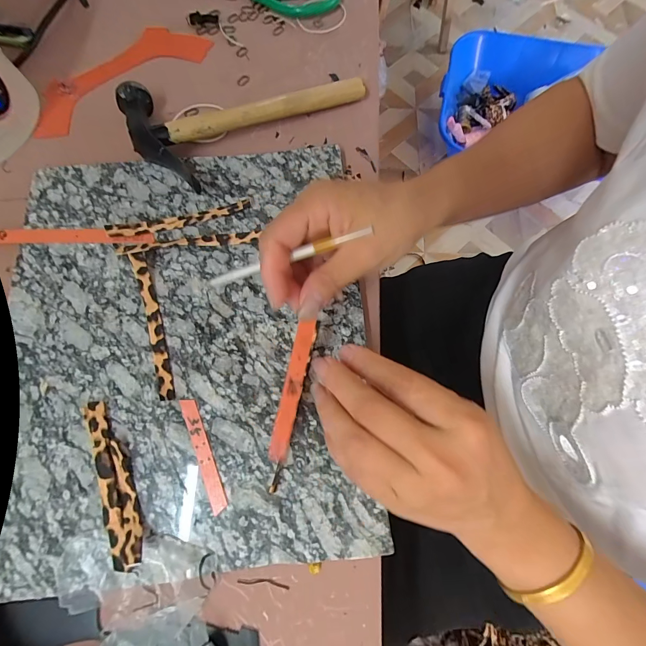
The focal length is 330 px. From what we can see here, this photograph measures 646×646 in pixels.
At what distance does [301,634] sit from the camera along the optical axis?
233 millimetres

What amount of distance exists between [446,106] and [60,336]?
1.190 meters

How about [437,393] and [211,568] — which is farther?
[211,568]

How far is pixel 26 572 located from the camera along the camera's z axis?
230mm

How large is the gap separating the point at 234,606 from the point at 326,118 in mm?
450

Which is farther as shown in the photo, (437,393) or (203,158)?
(203,158)

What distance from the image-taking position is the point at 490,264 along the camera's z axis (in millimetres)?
440

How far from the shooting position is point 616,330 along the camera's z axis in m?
0.157

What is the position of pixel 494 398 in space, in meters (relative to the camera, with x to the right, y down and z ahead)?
(0.158, 0.069, 0.303)

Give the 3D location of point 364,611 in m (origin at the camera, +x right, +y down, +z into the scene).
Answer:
(0.029, 0.206, 0.237)

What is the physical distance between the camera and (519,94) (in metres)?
1.116

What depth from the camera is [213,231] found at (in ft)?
0.985

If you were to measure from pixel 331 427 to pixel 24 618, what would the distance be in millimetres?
276

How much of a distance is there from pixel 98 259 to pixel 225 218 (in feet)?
0.388

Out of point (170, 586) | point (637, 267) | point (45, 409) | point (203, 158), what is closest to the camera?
point (637, 267)

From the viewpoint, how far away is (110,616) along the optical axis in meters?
0.219

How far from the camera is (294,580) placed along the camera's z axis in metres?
0.242

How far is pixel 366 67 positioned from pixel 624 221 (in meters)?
0.336

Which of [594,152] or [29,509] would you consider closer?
[29,509]

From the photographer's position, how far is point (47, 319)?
0.917 ft

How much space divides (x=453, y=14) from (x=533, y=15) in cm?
37.8

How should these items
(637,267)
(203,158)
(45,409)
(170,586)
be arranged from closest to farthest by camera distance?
(637,267) → (170,586) → (45,409) → (203,158)

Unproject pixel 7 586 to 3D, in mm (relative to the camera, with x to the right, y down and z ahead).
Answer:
(-217, 181, 228)
